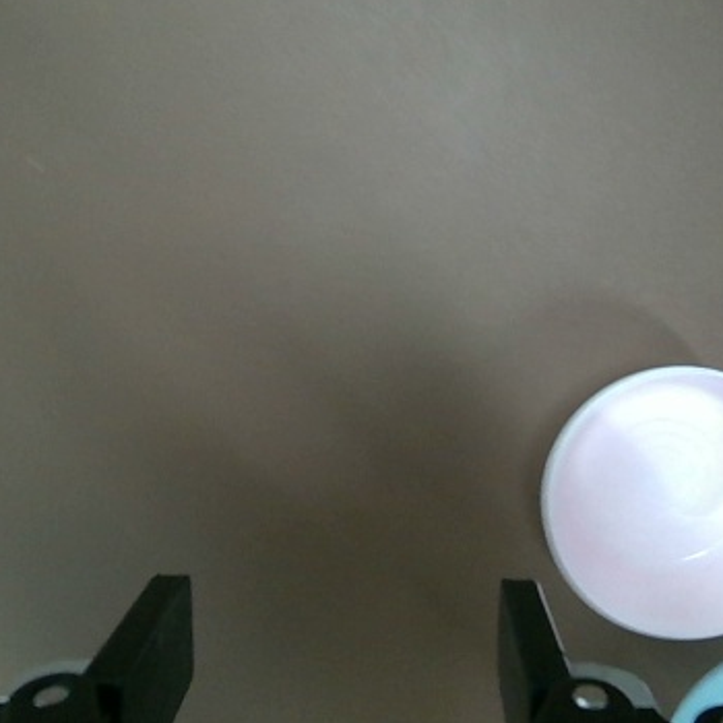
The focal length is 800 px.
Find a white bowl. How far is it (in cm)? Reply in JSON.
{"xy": [684, 498], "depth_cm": 37.0}
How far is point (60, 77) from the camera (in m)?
0.388
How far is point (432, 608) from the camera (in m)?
0.400
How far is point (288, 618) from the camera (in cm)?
40.8
